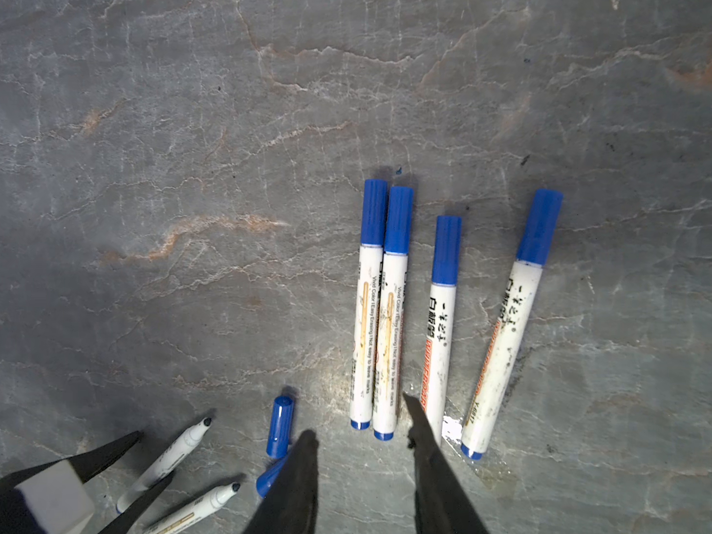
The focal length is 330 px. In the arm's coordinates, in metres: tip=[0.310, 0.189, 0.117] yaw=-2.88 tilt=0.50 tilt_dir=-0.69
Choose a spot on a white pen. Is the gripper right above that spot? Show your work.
White pen: pixel (184, 443)
Where the gripper would land: (414, 340)
Gap right in the picture ≈ -0.166 m
Gap up in the picture ≈ -0.084 m
Picture right, in the arm's axes = (cos(yaw), sin(yaw)) = (cos(-2.88), sin(-2.88)) = (-0.966, -0.259)
Picture up, in the arm's axes = (-sin(yaw), cos(yaw)) = (0.259, -0.966)
Move = gap right × picture right + gap up × picture up = -0.166 × (-0.966, -0.259) + (-0.084) × (0.259, -0.966) = (0.139, 0.124) m
Target = tip + move = (0.310, 0.189) + (0.139, 0.124) = (0.449, 0.313) m
Distance to move = √(0.139² + 0.124²) = 0.186 m
Lined up (within 0.02 m)? 0.186 ≥ 0.02, so no
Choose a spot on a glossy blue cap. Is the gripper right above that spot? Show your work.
Glossy blue cap: pixel (282, 412)
Where the gripper would land: (414, 340)
Gap right in the picture ≈ -0.084 m
Gap up in the picture ≈ -0.049 m
Picture right, in the arm's axes = (cos(yaw), sin(yaw)) = (cos(-2.88), sin(-2.88)) = (-0.966, -0.259)
Picture up, in the arm's axes = (-sin(yaw), cos(yaw)) = (0.259, -0.966)
Move = gap right × picture right + gap up × picture up = -0.084 × (-0.966, -0.259) + (-0.049) × (0.259, -0.966) = (0.068, 0.069) m
Target = tip + move = (0.310, 0.189) + (0.068, 0.069) = (0.378, 0.258) m
Distance to move = √(0.068² + 0.069²) = 0.097 m
Lined up (within 0.02 m)? 0.097 ≥ 0.02, so no
